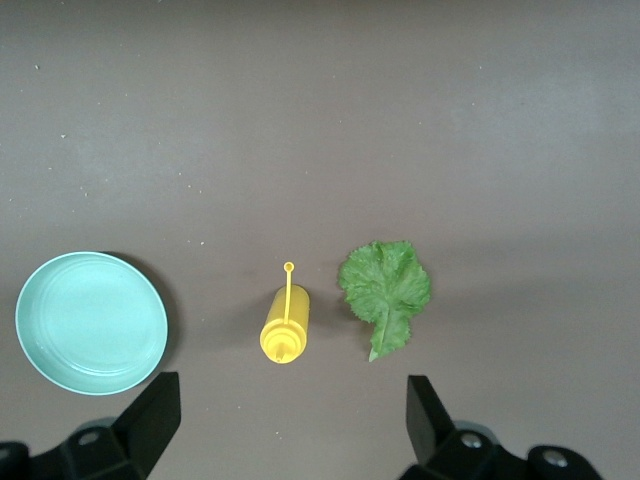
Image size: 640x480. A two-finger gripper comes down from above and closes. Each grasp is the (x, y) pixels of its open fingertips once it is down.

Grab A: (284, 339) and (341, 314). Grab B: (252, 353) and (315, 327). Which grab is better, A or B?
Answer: B

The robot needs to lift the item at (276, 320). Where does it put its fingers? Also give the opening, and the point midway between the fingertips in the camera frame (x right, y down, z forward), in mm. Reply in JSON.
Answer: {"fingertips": [[266, 303], [302, 372]], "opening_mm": 83, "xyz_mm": [-39, 99, 398]}

